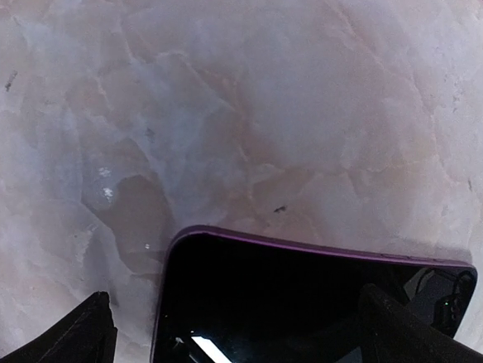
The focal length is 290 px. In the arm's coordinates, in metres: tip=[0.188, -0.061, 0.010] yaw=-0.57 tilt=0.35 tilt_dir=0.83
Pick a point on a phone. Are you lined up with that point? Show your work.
Phone: at (248, 298)
Going straight down, the gripper lands at: (234, 303)
Offset right in the picture ~ 0.005 m
Offset up in the picture ~ 0.002 m
Picture right, in the arm's axes = (cos(yaw), sin(yaw)) = (cos(-0.57), sin(-0.57)) = (0.842, -0.540)
Picture up, in the arm's axes = (-sin(yaw), cos(yaw)) = (0.540, 0.842)
Move = offset right * picture right + offset up * picture up = 0.005 * (0.842, -0.540) + 0.002 * (0.540, 0.842) = (0.005, -0.001) m
Target = tip + move = (0.188, -0.061) + (0.005, -0.001) = (0.193, -0.062) m
Distance to move = sqrt(0.005**2 + (-0.001)**2) = 0.005 m
Lined up (within 0.02 m)? 0.005 < 0.02, so yes
